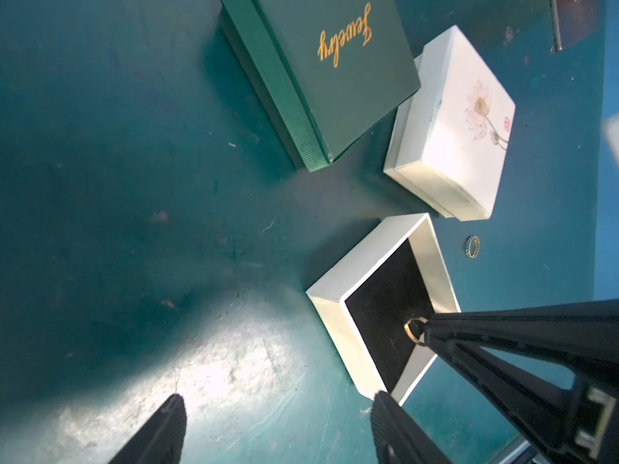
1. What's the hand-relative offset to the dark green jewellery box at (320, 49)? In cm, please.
1.9cm to the right, 10.8cm up, 8.2cm forward.
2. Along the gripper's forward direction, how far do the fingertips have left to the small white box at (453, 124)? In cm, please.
~11.7cm.
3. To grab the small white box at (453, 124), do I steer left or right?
Right.
